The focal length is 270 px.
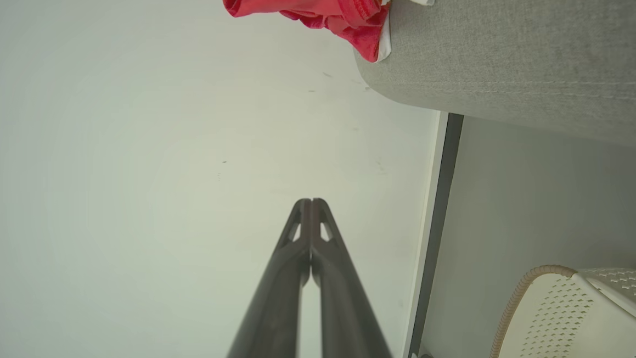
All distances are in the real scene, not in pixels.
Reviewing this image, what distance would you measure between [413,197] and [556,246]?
0.334 meters

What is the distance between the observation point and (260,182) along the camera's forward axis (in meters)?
0.663

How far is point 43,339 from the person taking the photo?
739mm

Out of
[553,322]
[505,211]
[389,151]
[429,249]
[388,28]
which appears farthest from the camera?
[429,249]

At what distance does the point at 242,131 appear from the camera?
616mm

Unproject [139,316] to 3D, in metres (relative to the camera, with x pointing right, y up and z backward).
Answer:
(-0.542, -0.414, -0.757)

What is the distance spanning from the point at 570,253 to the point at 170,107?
0.810m

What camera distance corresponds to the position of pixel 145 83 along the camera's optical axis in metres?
0.559

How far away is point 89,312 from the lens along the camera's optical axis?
2.387ft

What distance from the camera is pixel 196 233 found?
2.268 ft

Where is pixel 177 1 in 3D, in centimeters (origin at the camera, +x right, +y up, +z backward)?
(-26.8, 33.8, -51.8)

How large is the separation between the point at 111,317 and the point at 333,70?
0.935 m

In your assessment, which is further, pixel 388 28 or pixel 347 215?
pixel 347 215

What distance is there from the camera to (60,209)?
614mm

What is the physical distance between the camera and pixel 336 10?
20.6 centimetres

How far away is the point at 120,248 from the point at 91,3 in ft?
1.804

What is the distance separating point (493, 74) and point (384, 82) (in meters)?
0.193

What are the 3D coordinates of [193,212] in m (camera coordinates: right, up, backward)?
(-0.316, -0.086, -0.670)

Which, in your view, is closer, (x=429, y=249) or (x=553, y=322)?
(x=553, y=322)

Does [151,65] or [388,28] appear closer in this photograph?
[388,28]

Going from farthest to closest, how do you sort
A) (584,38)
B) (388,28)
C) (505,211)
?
(505,211) → (388,28) → (584,38)

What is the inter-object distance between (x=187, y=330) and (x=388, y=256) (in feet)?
2.225

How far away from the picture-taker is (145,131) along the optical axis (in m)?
0.590
